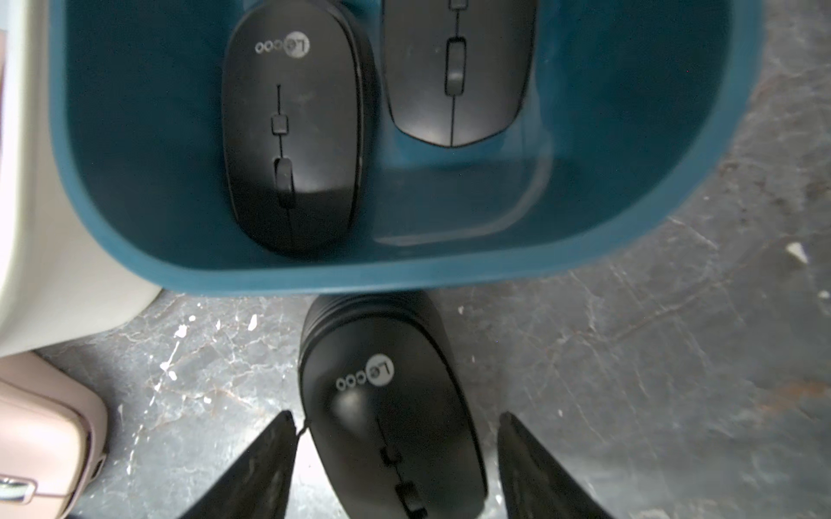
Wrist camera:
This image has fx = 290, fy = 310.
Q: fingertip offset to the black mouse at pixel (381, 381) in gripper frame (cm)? left by 0.6, up by 1.5 and forward by 0.3
